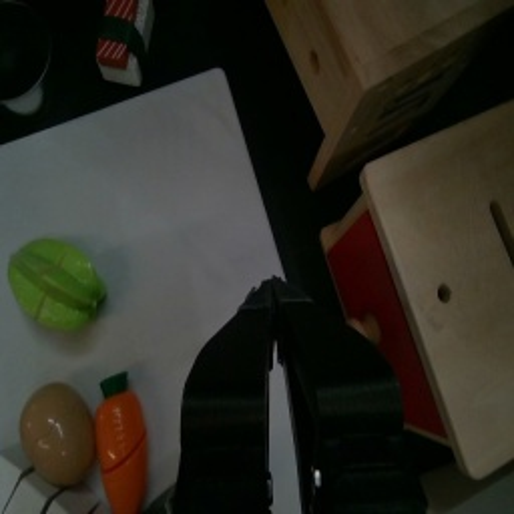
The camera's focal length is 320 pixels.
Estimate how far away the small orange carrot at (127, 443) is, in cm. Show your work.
True size ≈ 3.4 cm
Opposite edges: (97, 443), (147, 443)
Size in the image = 147 − 97 = 50 px
Depth = focal length × true size ÷ size in the image = 320 × 3.4 ÷ 50 = 21.8 cm
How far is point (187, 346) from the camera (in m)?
0.269
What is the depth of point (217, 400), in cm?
7.1
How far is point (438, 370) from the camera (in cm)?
19.3
